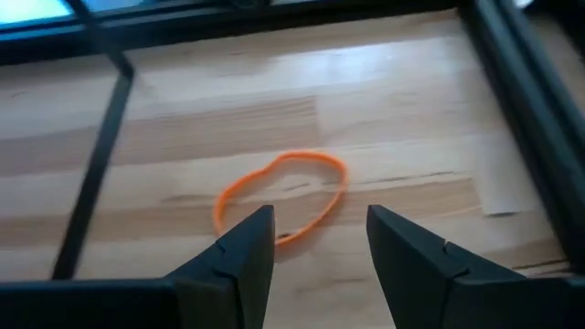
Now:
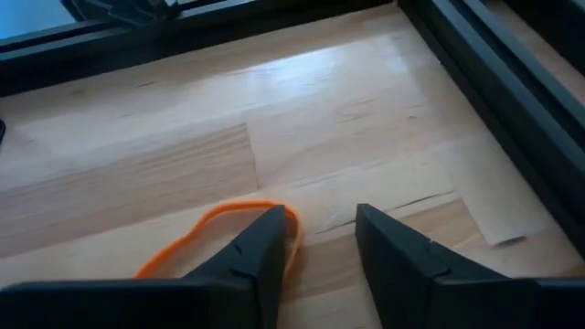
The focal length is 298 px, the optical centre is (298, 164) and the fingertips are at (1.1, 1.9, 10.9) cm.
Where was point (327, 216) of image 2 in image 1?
[368, 176]
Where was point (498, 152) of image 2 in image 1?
[513, 147]
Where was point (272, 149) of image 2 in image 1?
[333, 119]
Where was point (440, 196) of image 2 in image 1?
[455, 175]
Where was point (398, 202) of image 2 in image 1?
[424, 172]
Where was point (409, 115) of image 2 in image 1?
[447, 109]
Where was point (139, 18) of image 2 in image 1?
[243, 2]
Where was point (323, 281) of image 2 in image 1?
[359, 216]
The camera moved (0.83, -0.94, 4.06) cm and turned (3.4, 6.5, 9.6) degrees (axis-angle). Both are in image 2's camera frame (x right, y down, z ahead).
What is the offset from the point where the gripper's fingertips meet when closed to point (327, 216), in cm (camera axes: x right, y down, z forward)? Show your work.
Match in image 1: (368, 176)
Lens distortion: small
Corrected for the turn = (368, 176) rotated by (-3.4, -6.5, -9.6) degrees = (336, 184)
Shift in y = 184 - 216 = -32 px
Pixels from centre = 184 - 164 = 20 px
Depth = (focal length * move down - pixels from centre * move ahead) / shift = (298 * (-0.94) - 20 * 4.06) / (-32) = (-280.12 - 81.2) / (-32) = -361.32 / (-32) = 11.3 cm
Right of the camera = (x - centre x) * depth / focal length = (327 - 298) * 11.3 / 298 = 1.1 cm
Down from the camera = (y - centre y) * depth / focal length = (216 - 164) * 11.3 / 298 = 2.0 cm
Offset = (right, down, depth) - fingertips = (1.1, 2.0, 11.3) - (1.1, 1.9, 10.9) = (0.0, 0.1, 0.4) cm
Would the fingertips close on that exact spot? yes
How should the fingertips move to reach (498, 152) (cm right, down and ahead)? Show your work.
Match in image 1: (513, 147)
Lens distortion: small
Corrected for the turn = (513, 147) rotated by (-3.4, -6.5, -9.6) degrees = (461, 135)
Shift in x = 461 - 498 = -37 px
Pixels from centre = 461 - 298 = 163 px
Depth = (focal length * move right - pixels from centre * move ahead) / shift = (298 * 0.83 - 163 * 4.06) / (-37) = (247.34 - 661.78) / (-37) = -414.44 / (-37) = 11.2 cm
Right of the camera = (x - centre x) * depth / focal length = (498 - 298) * 11.2 / 298 = 7.5 cm
Down from the camera = (y - centre y) * depth / focal length = (152 - 164) * 11.2 / 298 = -0.5 cm
Offset = (right, down, depth) - fingertips = (7.5, -0.5, 11.2) - (1.1, 1.9, 10.9) = (6.4, -2.4, 0.3) cm
Would the fingertips close on that exact spot? no
